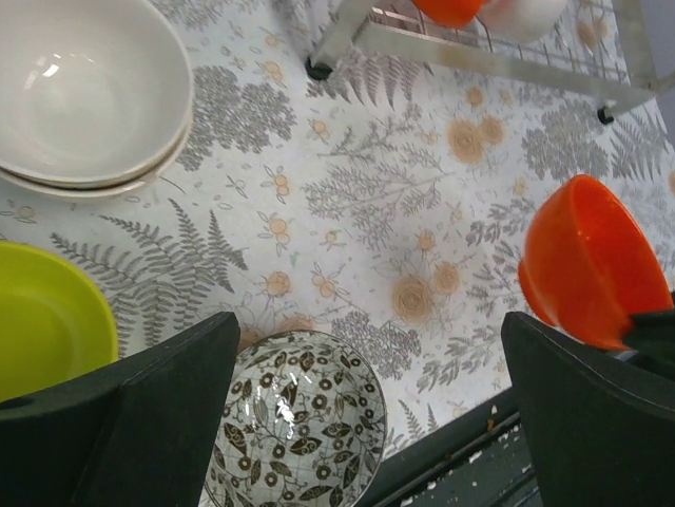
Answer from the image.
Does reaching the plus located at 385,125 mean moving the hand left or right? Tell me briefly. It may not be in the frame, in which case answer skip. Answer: skip
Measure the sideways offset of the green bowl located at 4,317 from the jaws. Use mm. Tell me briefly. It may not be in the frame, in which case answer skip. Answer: 206 mm left, roughly.
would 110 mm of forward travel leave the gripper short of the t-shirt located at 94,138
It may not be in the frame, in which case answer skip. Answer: skip
